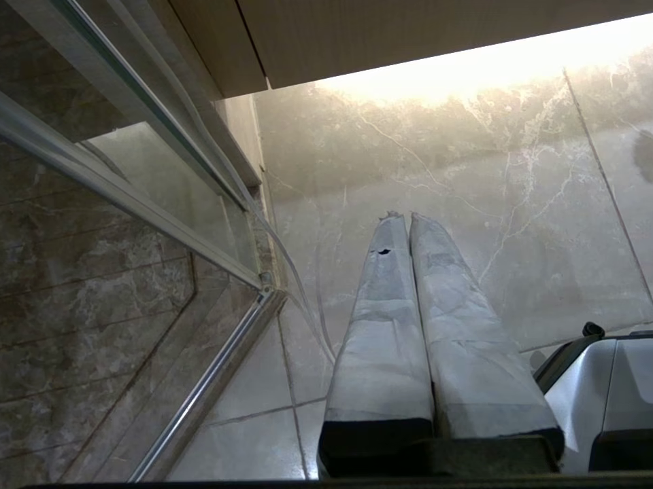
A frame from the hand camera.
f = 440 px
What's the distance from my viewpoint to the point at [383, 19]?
463 mm
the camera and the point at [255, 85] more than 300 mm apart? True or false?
True
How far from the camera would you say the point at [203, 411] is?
579 mm
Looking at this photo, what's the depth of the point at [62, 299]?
629 mm
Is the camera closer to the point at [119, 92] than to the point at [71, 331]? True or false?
True
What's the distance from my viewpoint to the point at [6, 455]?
580 mm
